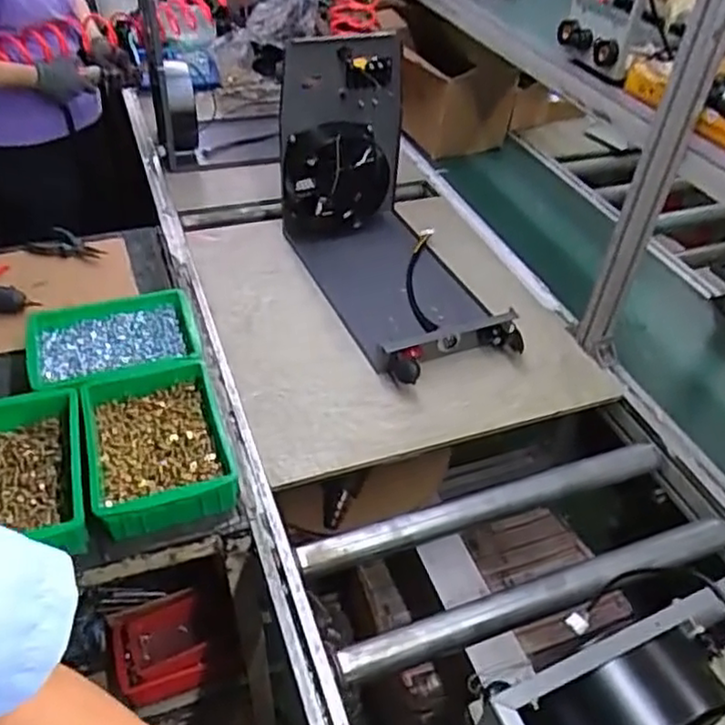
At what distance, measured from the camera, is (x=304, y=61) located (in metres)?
1.251

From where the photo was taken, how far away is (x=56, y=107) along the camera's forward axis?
4.866 feet

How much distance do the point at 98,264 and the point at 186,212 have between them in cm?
27.3

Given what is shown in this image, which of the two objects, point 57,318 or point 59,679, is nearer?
point 59,679

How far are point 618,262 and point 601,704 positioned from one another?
726 mm

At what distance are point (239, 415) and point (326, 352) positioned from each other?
0.646 feet

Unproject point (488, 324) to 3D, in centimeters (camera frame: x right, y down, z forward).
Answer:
(21.3, -6.4, 113.4)

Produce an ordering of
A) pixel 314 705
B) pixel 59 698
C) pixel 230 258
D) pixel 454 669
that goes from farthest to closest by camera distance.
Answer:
pixel 230 258 > pixel 454 669 > pixel 314 705 > pixel 59 698

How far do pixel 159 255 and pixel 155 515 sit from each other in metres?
0.655

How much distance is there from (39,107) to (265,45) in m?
0.763

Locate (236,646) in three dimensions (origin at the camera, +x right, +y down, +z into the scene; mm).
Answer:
(-207, 466, 1107)

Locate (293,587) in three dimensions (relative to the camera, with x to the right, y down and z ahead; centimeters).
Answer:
(-8.5, 27.6, 82.9)

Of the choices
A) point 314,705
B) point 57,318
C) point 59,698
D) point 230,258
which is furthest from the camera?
point 230,258

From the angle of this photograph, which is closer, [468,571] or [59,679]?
[59,679]

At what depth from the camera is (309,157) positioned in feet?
4.233

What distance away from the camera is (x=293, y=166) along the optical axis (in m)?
1.318

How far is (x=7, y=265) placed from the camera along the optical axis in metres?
1.215

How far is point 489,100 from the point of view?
164.3 cm

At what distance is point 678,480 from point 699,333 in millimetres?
369

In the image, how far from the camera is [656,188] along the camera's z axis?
974 millimetres

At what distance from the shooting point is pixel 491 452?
1.325 m

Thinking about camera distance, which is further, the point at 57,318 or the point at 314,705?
the point at 57,318

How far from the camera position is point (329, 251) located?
1376 mm
